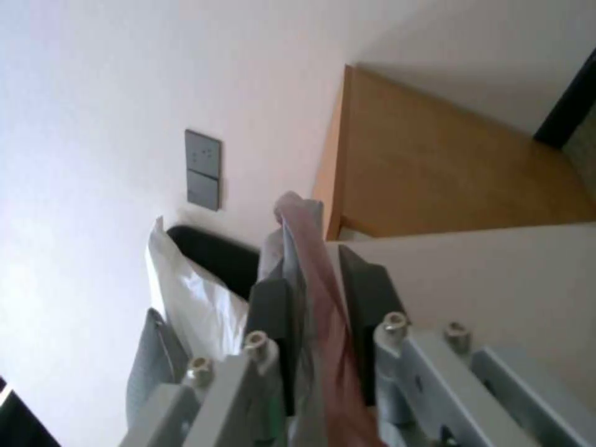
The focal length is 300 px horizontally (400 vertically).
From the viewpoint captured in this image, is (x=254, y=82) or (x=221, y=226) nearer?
(x=254, y=82)

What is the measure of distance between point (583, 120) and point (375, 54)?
0.381m

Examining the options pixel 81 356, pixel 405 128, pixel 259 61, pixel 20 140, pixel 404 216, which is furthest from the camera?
pixel 81 356

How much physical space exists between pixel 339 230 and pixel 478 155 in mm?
300

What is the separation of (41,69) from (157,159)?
0.284m

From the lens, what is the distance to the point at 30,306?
1.346 metres

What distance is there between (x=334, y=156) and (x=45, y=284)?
1.374m

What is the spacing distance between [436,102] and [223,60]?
0.415 m

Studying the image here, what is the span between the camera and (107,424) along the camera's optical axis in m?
1.667

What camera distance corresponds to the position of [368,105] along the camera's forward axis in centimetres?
48.4

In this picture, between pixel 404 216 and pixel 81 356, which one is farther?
pixel 81 356

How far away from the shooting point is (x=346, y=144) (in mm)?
409

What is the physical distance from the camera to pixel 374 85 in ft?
1.731

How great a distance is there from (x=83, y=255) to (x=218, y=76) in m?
0.812

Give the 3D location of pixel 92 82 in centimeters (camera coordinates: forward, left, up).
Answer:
(68.0, 47.3, 25.5)

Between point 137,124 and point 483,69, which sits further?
point 137,124

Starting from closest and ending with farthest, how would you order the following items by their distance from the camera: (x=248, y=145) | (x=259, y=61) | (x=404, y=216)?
(x=404, y=216) → (x=259, y=61) → (x=248, y=145)

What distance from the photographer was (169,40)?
59.5 centimetres

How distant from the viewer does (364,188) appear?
37.0cm

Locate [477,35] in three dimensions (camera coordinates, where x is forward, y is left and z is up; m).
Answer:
(0.492, -0.301, 0.244)

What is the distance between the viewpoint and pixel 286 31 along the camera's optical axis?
54.7 centimetres

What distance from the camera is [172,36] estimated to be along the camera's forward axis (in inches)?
23.25

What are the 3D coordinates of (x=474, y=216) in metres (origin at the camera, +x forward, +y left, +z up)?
(0.393, -0.234, 0.013)
